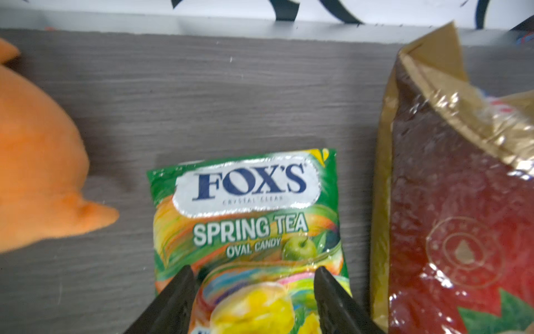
Is it the green packet at (247, 218) or the orange plush toy at (45, 209) that's closer to the gripper fingers? Answer in a sentence.
The fingertips lie closer to one of the green packet at (247, 218) and the orange plush toy at (45, 209): the green packet.
